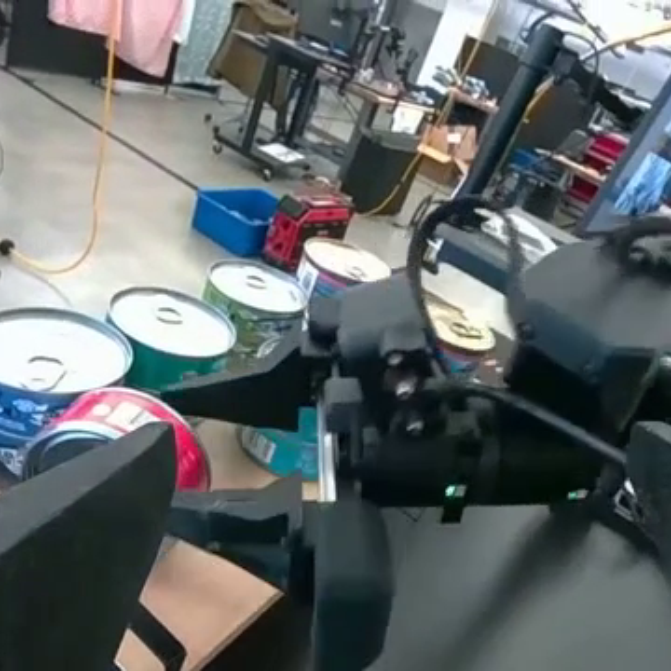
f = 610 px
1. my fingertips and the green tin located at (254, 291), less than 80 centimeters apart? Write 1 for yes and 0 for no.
1
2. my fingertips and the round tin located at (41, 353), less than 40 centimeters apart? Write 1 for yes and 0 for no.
1
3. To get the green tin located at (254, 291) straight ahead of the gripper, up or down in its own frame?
down
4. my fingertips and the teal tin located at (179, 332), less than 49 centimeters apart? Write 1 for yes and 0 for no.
1
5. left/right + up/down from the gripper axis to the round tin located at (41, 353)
left: 17.8 centimeters / down: 6.1 centimeters
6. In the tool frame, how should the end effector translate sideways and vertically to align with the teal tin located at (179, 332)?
left: 12.3 centimeters / down: 7.3 centimeters
